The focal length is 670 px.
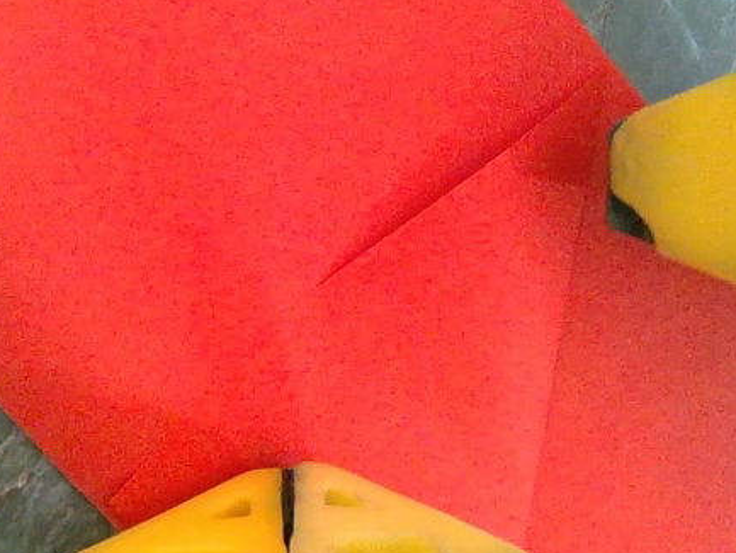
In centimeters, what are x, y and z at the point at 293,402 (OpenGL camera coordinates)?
(-1.1, -1.8, -9.5)

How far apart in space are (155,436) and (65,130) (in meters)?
0.039

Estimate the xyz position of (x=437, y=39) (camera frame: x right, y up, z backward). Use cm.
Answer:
(1.2, 4.0, -11.3)

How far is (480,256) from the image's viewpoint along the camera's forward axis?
11.9cm

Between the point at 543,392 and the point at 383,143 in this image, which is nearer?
the point at 383,143

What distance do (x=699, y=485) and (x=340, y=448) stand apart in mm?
99

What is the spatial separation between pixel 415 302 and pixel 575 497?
57mm

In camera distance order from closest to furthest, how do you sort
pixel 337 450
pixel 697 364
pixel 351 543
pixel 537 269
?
1. pixel 351 543
2. pixel 337 450
3. pixel 537 269
4. pixel 697 364

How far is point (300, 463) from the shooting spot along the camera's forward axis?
0.296ft

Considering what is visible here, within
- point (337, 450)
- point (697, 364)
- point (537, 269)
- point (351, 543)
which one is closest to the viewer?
point (351, 543)

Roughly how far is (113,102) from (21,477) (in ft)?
0.149

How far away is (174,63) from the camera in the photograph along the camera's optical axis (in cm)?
8.2

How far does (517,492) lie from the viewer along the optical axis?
0.414 ft

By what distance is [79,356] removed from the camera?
0.251 feet

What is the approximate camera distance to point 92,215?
3.01 inches

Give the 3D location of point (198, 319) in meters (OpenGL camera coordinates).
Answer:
(-0.022, -0.006, -0.085)

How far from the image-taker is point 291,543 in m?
0.070

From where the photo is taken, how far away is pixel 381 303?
0.105 m

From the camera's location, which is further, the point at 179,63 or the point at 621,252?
the point at 621,252

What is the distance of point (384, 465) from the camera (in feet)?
0.349

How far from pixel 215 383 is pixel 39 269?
1.05 inches

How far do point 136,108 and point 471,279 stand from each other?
6.3cm

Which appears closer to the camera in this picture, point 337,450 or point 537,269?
point 337,450
